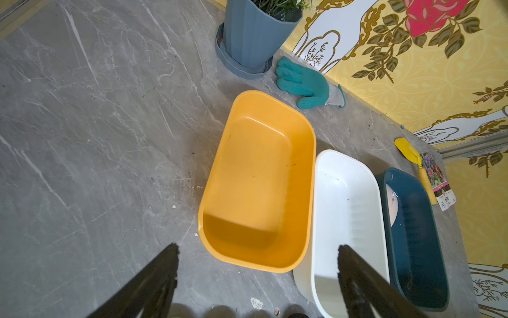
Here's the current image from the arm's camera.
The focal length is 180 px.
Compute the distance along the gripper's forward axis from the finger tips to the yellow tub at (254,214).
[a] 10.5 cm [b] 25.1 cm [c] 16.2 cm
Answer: [c] 16.2 cm
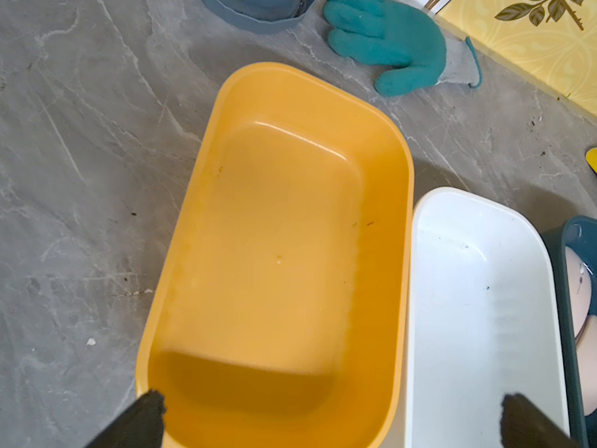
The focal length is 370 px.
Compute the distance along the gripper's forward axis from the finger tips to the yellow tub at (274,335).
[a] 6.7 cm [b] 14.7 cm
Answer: [b] 14.7 cm
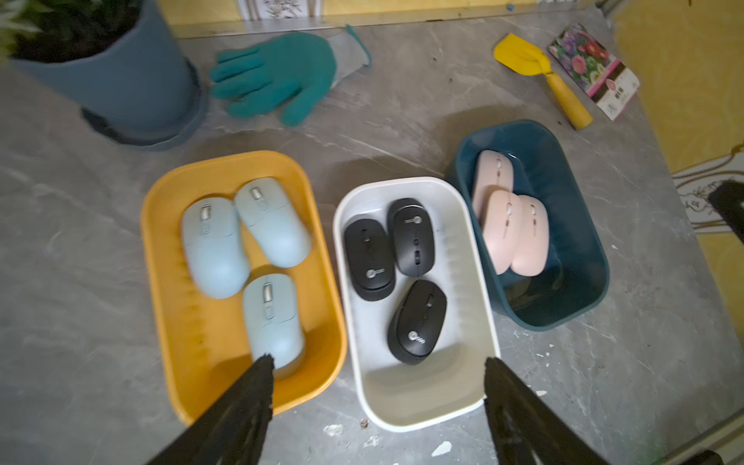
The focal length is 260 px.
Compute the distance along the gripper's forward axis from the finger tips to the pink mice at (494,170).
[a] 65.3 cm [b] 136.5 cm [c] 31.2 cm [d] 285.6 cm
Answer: [c] 31.2 cm
